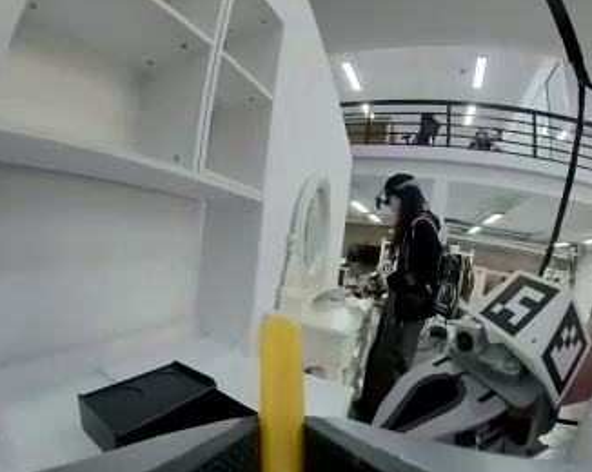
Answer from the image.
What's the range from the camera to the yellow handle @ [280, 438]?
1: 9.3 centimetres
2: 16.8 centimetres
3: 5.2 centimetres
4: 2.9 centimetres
1
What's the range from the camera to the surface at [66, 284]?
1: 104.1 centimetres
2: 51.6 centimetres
2
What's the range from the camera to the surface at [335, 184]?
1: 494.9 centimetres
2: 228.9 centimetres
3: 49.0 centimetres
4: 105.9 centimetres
2
